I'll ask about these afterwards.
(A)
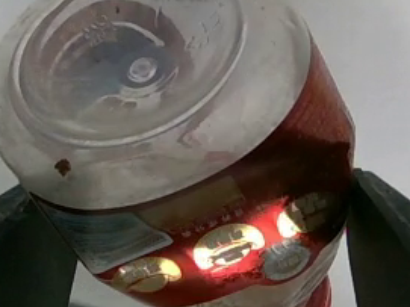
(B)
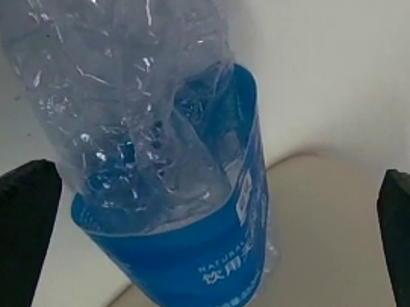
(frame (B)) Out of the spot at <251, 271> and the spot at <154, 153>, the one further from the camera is the spot at <251, 271>.
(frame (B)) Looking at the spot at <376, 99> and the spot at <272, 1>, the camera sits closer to the spot at <272, 1>.
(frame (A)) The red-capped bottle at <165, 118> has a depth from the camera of 0.107 m.
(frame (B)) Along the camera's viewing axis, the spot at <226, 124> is 0.192 m out.
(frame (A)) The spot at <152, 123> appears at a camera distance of 0.107 m.
